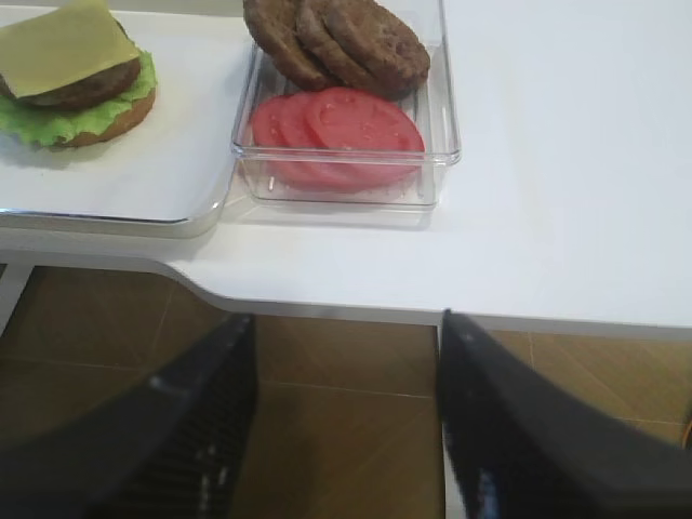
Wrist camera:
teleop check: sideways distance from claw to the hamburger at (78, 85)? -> It comes to 17.1 centimetres to the left.
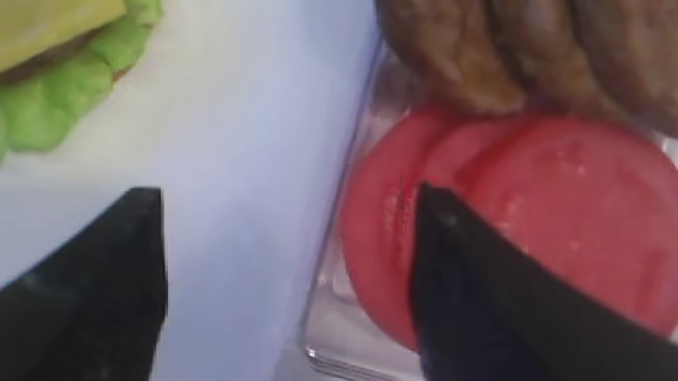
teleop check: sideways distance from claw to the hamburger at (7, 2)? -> It comes to 8.3 centimetres to the left.
